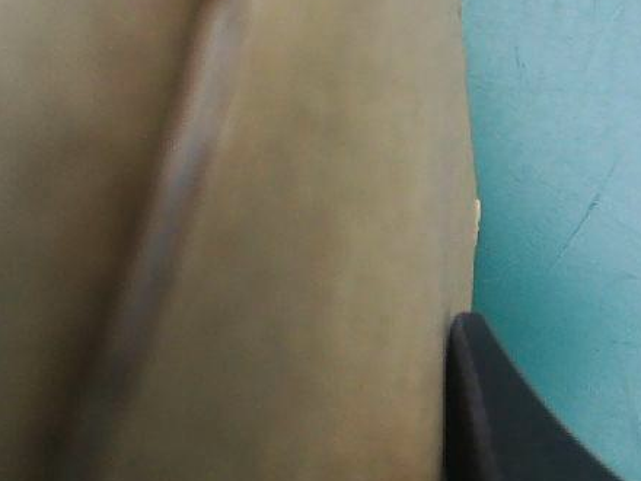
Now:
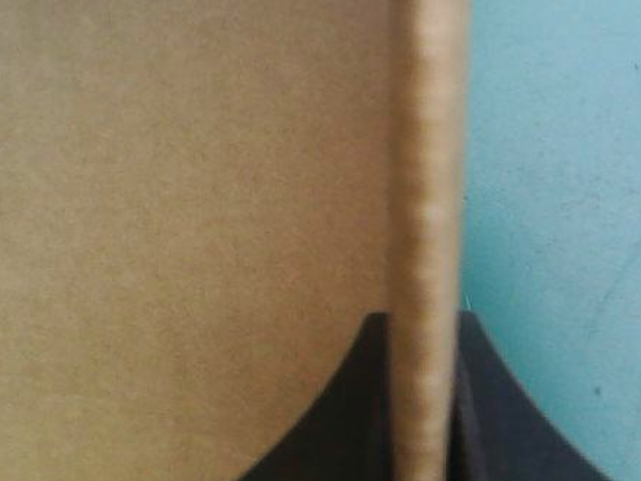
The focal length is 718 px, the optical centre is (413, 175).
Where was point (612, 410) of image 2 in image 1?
out of view
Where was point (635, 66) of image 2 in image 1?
out of view
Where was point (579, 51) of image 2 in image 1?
out of view
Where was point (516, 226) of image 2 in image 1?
out of view
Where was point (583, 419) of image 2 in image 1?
out of view
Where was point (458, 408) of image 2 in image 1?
on the gripper
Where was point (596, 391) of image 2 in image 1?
out of view
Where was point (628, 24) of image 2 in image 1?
out of view
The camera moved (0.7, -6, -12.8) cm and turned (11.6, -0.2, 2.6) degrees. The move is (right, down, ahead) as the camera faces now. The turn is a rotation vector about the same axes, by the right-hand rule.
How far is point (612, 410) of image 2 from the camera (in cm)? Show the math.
In image 1: out of view, so can't triangulate
Estimated depth ≈ 35.1 cm
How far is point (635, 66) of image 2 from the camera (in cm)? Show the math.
In image 1: out of view, so can't triangulate
Estimated depth ≈ 38.9 cm
